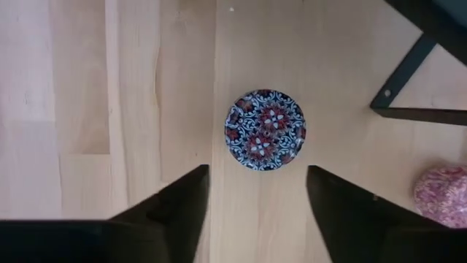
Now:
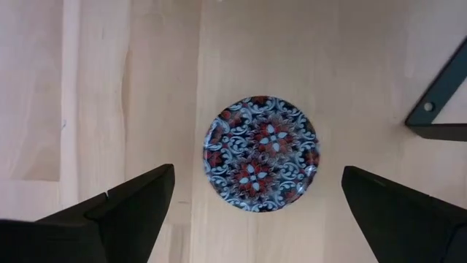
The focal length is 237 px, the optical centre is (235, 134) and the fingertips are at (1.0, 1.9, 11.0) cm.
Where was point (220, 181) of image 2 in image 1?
[237, 149]
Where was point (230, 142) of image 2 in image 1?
[244, 122]
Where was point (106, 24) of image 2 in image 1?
[141, 31]
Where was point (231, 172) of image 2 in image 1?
[245, 143]
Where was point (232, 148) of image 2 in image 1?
[245, 127]
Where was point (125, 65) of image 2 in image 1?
[157, 64]
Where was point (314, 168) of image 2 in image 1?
[302, 139]
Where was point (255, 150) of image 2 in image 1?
[261, 127]
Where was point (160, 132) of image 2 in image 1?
[186, 116]
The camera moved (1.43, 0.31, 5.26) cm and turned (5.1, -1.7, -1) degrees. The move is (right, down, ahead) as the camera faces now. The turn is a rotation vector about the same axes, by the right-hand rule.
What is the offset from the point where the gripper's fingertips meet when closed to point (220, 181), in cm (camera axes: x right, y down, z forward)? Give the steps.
Match in image 1: (237, 149)
Lens distortion: small
Without the rotation = (237, 149) rotated by (-5.1, 1.7, 1) degrees = (244, 170)
Disparity in x = 244 − 220 = 24 px
Pixels from centre = 244 − 235 = 9 px
Depth = (focal length × move right − pixels from centre × move ahead) / disparity = (237 × 1.43 − 9 × 5.26) / 24 = (338.91 − 47.34) / 24 = 291.57 / 24 = 12.1 cm
Right of the camera = (x − centre x) × depth / focal length = (220 − 235) × 12.1 / 237 = -0.8 cm
Down from the camera = (y − centre y) × depth / focal length = (181 − 134) × 12.1 / 237 = 2.4 cm
Offset = (right, down, depth) − fingertips = (-0.8, 2.4, 12.1) − (1.0, 1.9, 11.0) = (-1.8, 0.5, 1.1) cm
Between the fingers? maybe
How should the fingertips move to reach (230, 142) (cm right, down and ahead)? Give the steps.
Match in image 1: (244, 122)
Lens distortion: small
Without the rotation = (244, 122) rotated by (-5.1, 1.7, 1) degrees = (251, 143)
Disparity in x = 251 − 230 = 21 px
Pixels from centre = 251 − 235 = 16 px
Depth = (focal length × move right − pixels from centre × move ahead) / disparity = (237 × 1.43 − 16 × 5.26) / 21 = (338.91 − 84.16) / 21 = 254.75 / 21 = 12.1 cm
Right of the camera = (x − centre x) × depth / focal length = (230 − 235) × 12.1 / 237 = -0.3 cm
Down from the camera = (y − centre y) × depth / focal length = (142 − 134) × 12.1 / 237 = 0.4 cm
Offset = (right, down, depth) − fingertips = (-0.3, 0.4, 12.1) − (1.0, 1.9, 11.0) = (-1.3, -1.5, 1.1) cm
Between the fingers? no
